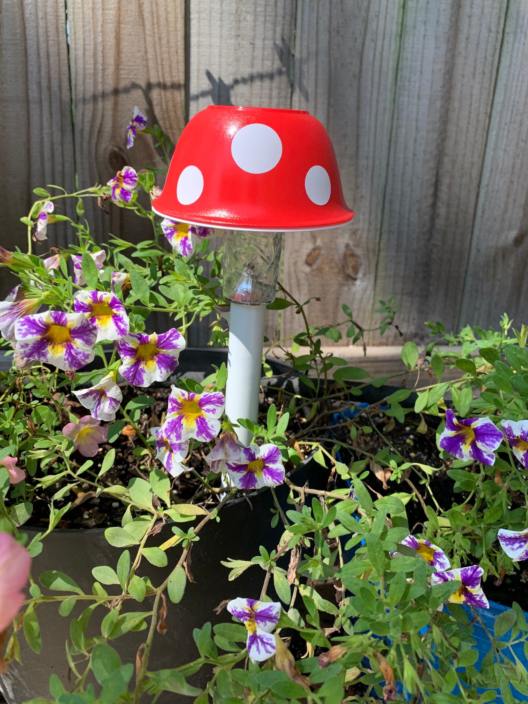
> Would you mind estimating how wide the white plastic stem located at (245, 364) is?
Something like 0.024 m.
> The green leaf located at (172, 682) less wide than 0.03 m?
Yes.
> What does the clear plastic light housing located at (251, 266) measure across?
roughly 0.041 m
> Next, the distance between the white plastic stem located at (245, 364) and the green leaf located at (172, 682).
Roughly 0.236 m in a straight line.
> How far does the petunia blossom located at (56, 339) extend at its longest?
close to 0.053 m
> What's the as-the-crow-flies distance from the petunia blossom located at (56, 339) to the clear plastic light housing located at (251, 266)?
approx 0.151 m
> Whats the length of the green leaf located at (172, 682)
It's 0.030 m long.
